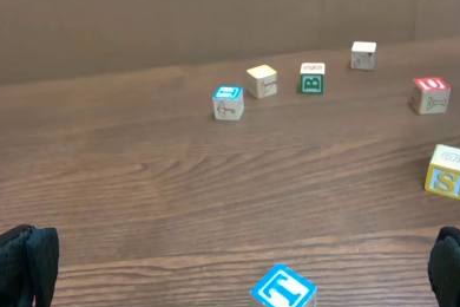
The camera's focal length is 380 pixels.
In the pointing direction, the distance still to close between the jaws and the green-marked cube near x=311, y=69 is 39.7 cm.
Measured from the fingertips, the pale cube near x=228, y=97 is 35.8 cm away.
Straight-line range from the fingertips to the blue-faced cube near x=282, y=294: 15.7 cm.
